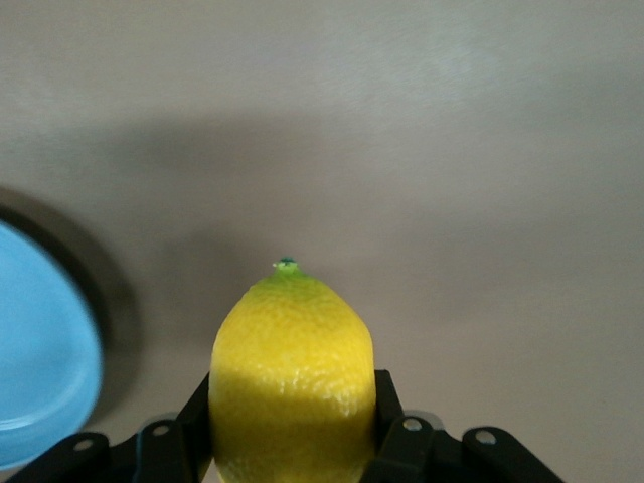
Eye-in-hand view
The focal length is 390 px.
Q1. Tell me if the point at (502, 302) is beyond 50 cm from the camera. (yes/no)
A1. No

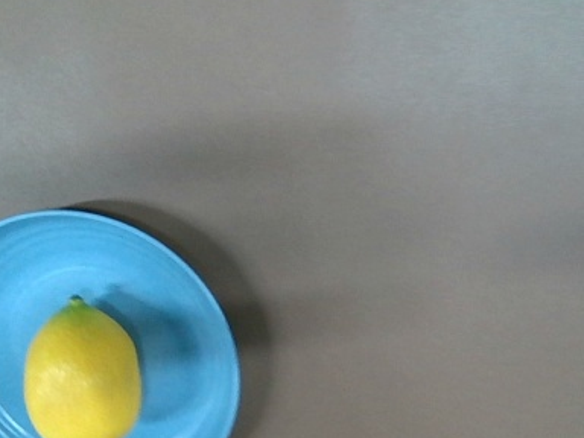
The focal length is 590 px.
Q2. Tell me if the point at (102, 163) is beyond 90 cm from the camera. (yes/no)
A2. No

